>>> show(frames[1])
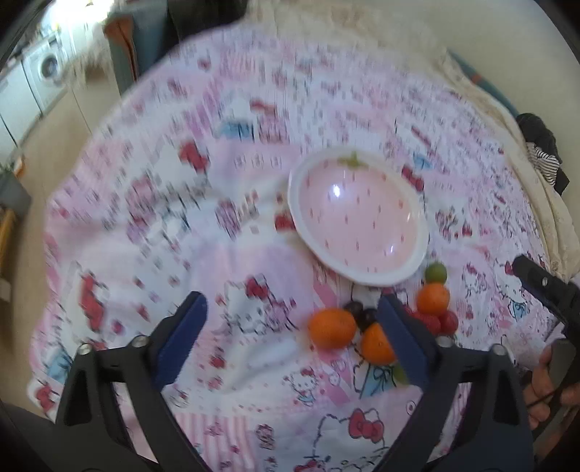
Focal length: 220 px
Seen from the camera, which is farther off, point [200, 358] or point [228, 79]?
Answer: point [228, 79]
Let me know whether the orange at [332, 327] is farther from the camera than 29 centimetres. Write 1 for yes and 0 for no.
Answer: 0
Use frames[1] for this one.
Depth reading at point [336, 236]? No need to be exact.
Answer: about 26 centimetres
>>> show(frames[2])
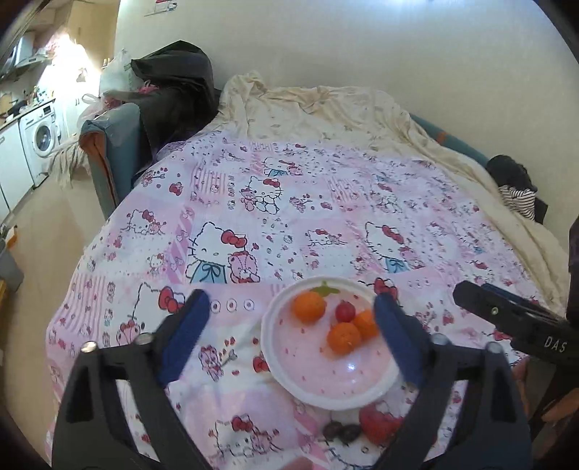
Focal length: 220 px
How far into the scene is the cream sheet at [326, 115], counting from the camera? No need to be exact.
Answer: about 117 centimetres
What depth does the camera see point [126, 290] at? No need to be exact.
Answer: about 23 centimetres
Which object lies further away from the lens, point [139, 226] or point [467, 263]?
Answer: point [467, 263]
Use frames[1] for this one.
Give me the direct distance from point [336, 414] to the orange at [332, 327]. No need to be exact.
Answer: about 8 centimetres
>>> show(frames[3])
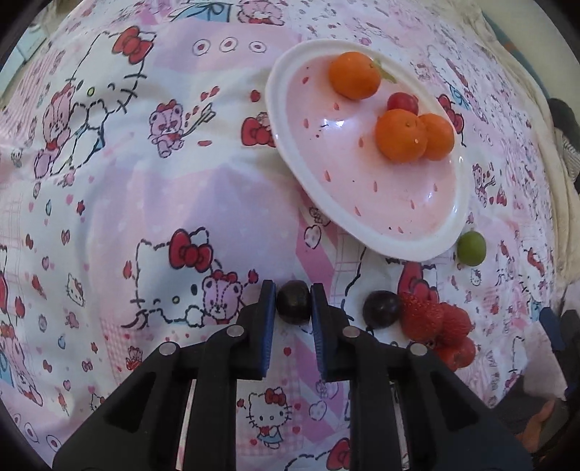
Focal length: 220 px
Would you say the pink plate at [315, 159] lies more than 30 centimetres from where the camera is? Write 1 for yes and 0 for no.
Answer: 0
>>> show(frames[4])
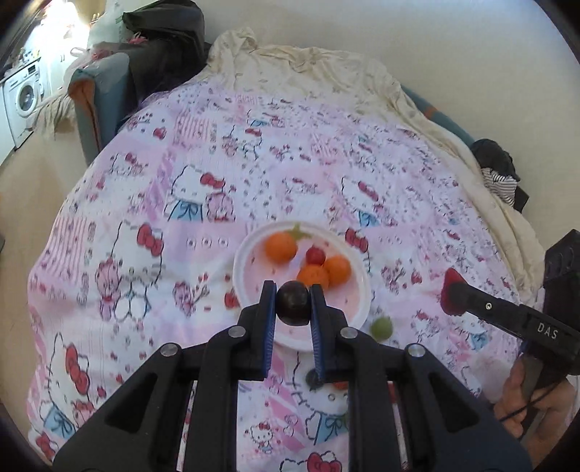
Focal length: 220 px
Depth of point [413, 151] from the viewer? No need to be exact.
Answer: about 74 centimetres
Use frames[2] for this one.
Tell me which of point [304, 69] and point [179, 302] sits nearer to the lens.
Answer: point [179, 302]
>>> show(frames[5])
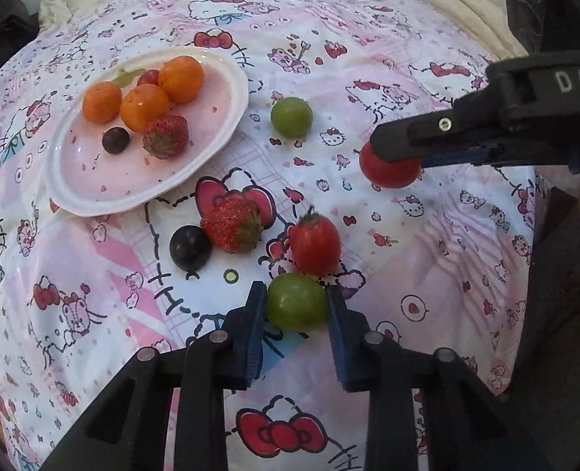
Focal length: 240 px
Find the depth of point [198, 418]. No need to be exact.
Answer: about 5 centimetres
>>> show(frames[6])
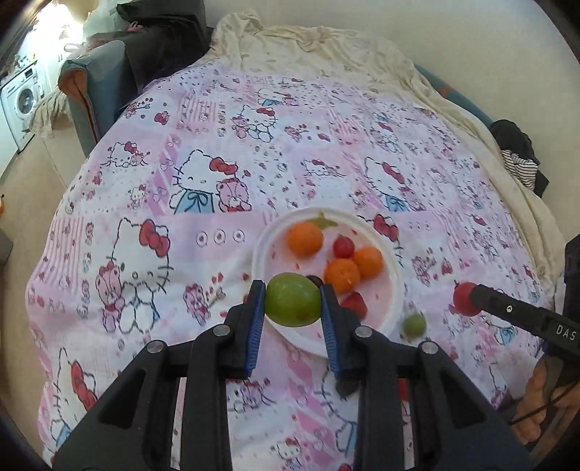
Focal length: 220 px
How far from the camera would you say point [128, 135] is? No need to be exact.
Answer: about 26 centimetres
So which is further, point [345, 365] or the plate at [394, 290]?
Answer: the plate at [394, 290]
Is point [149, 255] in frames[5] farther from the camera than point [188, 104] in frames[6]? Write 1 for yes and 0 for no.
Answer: 0
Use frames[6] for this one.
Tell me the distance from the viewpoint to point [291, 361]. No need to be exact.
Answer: about 20 centimetres
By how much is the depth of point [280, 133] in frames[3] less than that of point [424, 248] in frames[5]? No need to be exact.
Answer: 3 centimetres
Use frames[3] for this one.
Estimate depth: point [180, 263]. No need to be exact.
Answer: about 10 centimetres
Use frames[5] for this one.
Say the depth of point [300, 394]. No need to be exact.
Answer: about 11 centimetres
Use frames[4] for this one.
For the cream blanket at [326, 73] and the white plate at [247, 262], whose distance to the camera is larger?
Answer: the cream blanket
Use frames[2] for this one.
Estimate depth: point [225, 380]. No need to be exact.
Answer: about 21 centimetres
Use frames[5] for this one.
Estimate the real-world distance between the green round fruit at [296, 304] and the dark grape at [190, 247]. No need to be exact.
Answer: about 7 centimetres
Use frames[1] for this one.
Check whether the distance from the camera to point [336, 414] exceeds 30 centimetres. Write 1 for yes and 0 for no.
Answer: 0
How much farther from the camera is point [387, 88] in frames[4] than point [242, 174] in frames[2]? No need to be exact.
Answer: 58 centimetres
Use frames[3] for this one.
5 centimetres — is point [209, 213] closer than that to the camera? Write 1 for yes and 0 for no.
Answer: 0
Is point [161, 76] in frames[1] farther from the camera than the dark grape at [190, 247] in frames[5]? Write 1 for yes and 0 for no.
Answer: 1
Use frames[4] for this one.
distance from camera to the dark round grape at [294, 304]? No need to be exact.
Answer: about 11 centimetres
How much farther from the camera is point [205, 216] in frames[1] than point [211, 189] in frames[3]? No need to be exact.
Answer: 13 centimetres
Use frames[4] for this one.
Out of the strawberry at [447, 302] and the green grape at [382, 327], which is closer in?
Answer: the strawberry
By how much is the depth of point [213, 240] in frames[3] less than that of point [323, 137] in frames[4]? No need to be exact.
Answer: 46 centimetres
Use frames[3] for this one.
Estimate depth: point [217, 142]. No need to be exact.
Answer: about 12 centimetres
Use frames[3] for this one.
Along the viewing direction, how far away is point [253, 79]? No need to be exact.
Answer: about 13 centimetres
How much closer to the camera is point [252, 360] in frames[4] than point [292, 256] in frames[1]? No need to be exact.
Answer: 15 centimetres
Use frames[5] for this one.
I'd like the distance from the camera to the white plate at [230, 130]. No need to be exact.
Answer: about 15 centimetres
